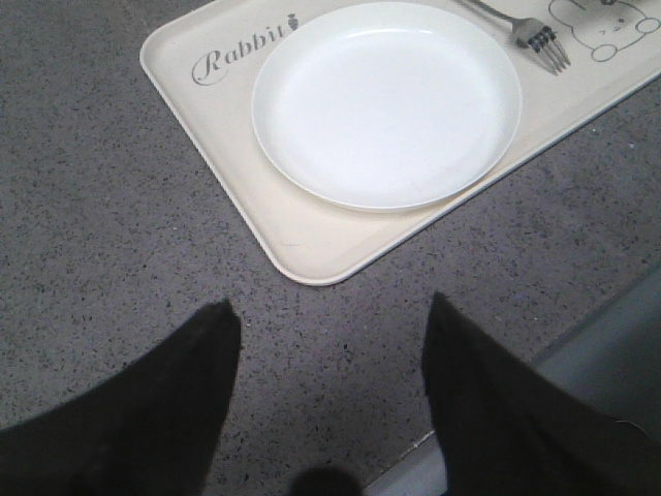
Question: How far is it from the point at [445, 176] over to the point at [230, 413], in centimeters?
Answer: ~19.6 centimeters

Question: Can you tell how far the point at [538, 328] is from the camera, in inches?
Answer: The depth is 11.3 inches.

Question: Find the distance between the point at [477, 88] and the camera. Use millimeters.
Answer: The depth is 365 millimeters.

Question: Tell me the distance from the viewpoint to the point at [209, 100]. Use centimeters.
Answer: Close to 38.5 centimeters.

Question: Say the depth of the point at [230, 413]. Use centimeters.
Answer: Around 27.6 centimeters.

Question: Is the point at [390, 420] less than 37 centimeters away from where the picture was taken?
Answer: yes

